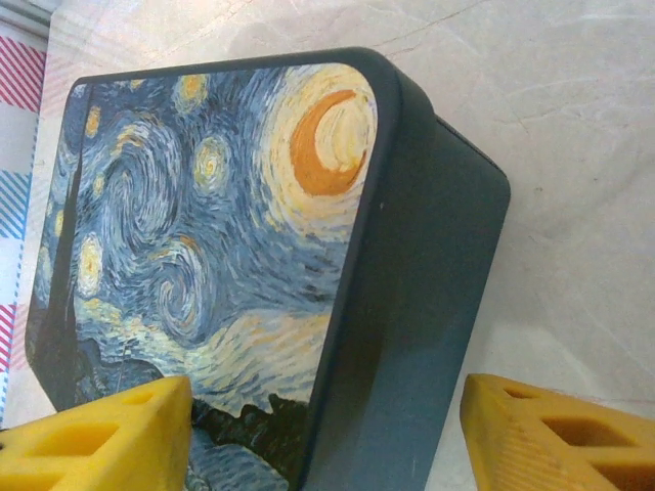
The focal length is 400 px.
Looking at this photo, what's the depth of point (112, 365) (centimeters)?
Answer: 12.1 cm
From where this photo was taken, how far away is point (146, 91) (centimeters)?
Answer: 12.3 cm
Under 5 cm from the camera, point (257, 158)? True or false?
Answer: false
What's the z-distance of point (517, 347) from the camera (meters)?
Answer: 0.118 m
